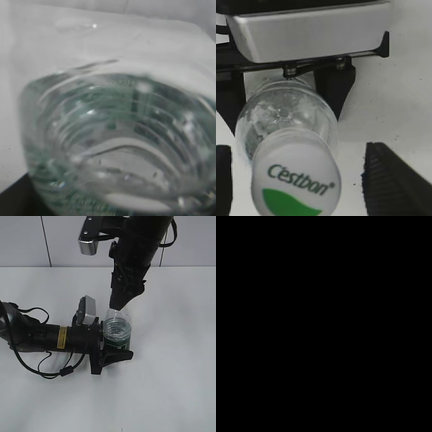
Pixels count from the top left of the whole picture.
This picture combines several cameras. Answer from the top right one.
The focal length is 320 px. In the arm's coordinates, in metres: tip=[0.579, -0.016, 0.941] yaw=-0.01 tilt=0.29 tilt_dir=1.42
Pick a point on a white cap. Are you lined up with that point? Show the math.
White cap: at (295, 190)
Going straight down, the gripper lands at: (299, 168)
Error right in the image ≈ -0.002 m
Error up in the image ≈ -0.002 m
Image right, in the arm's axes = (cos(yaw), sin(yaw)) = (cos(-0.01), sin(-0.01)) = (1.000, -0.010)
Image up, in the arm's axes = (-sin(yaw), cos(yaw)) = (0.010, 1.000)
Move = error right × image right + error up × image up = -0.002 × (1.000, -0.010) + (-0.002) × (0.010, 1.000) = (-0.002, -0.002) m
Target = tip + move = (0.579, -0.016) + (-0.002, -0.002) = (0.577, -0.018) m
Distance to move = √((-0.002)² + (-0.002)²) = 0.003 m
Lined up (within 0.02 m)? 0.003 < 0.02, so yes
